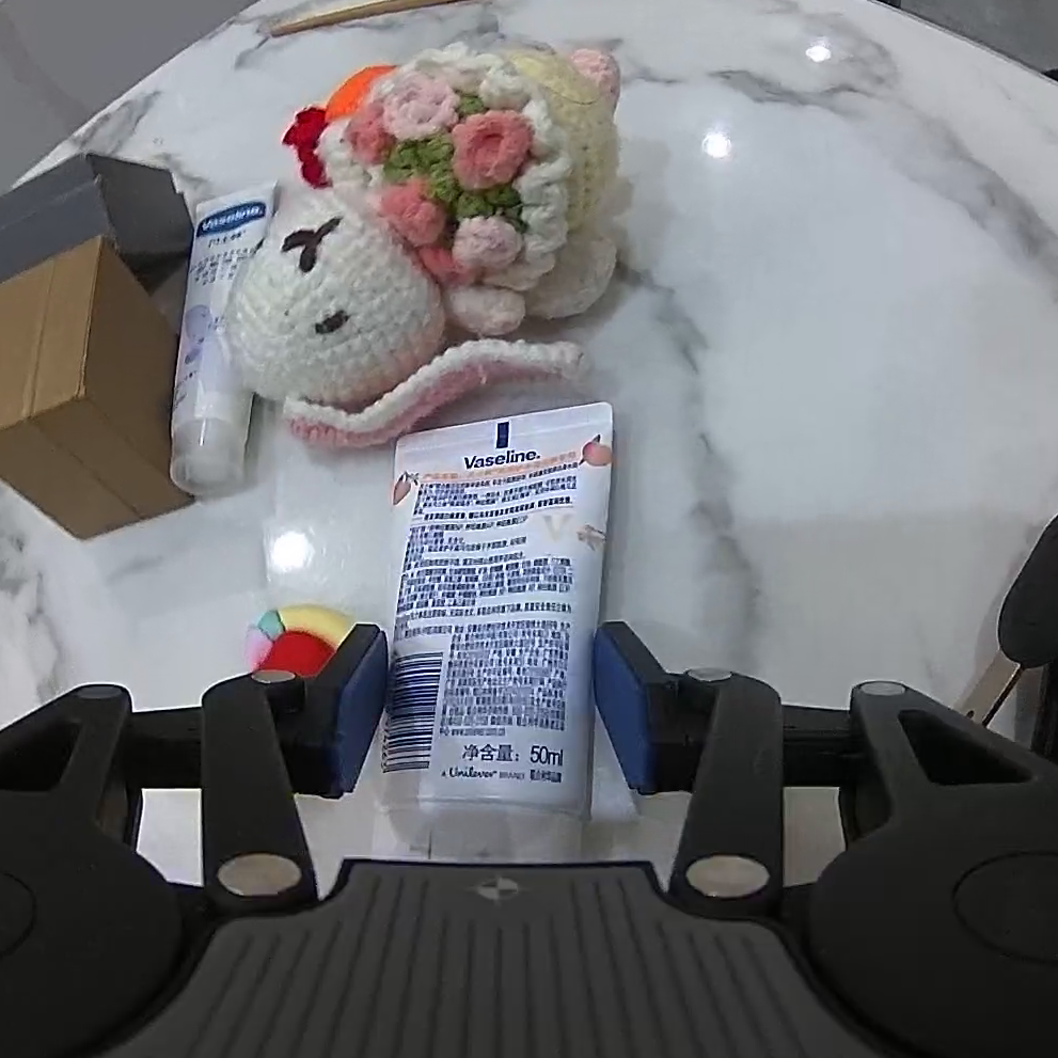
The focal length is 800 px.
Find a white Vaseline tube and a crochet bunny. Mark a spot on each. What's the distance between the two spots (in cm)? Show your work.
White Vaseline tube: pixel (209, 403), depth ~ 20.4 cm
Crochet bunny: pixel (470, 171), depth ~ 16.2 cm
Offset across the image ~ 8.5 cm
Depth offset = 20.4 - 16.2 = 4.2 cm
Distance = sqrt(offset across the image**2 + depth offset**2) = sqrt(8.5**2 + 4.2**2) = 9.5 cm
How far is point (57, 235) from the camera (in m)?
0.196
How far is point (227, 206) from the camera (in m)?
0.269
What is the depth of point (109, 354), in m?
0.183
